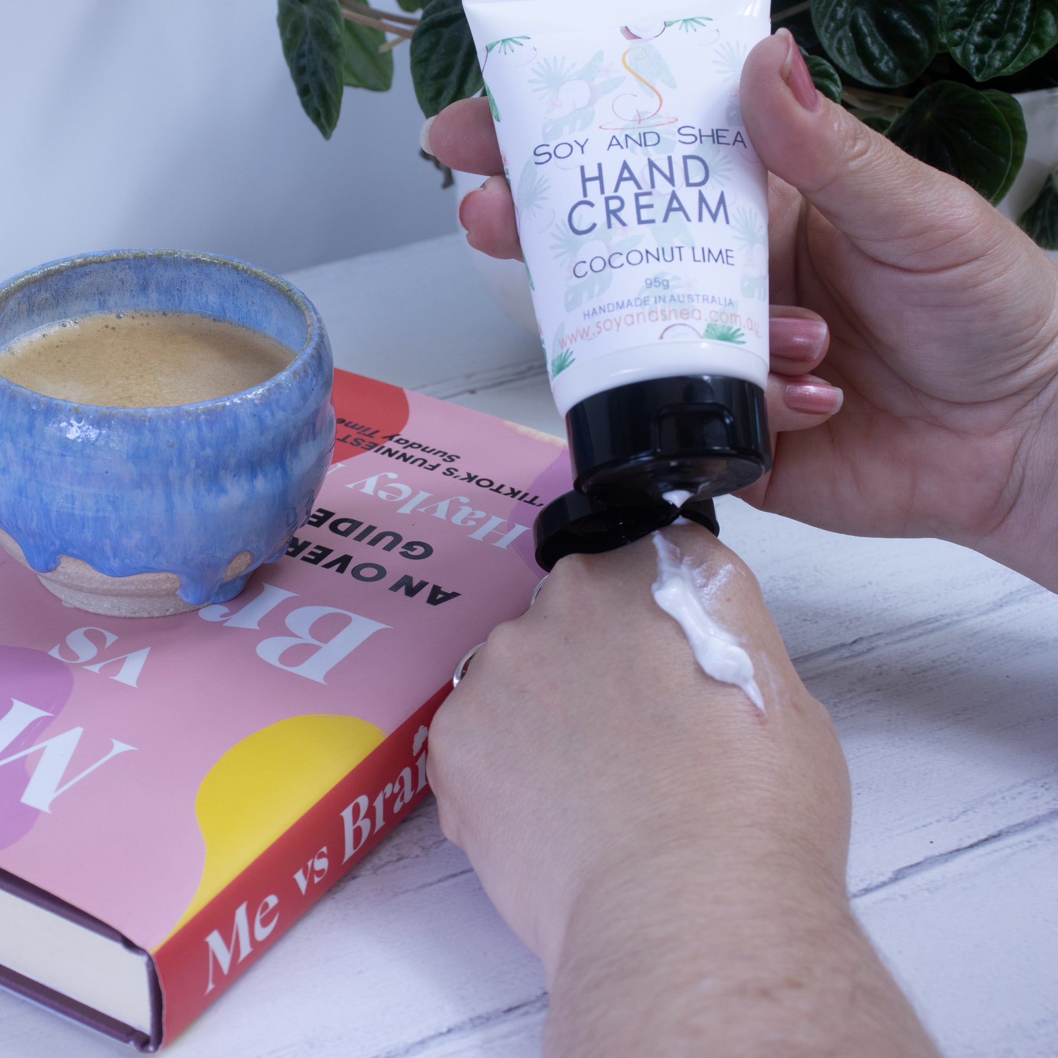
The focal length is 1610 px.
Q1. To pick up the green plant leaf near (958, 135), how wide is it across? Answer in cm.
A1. Approximately 3.1 centimeters.

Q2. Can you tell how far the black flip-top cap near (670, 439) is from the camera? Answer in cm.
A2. Approximately 27.9 centimeters.

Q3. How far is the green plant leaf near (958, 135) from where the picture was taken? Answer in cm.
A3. Approximately 41.9 centimeters.

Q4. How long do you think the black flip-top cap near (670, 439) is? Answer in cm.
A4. Approximately 3.5 centimeters.

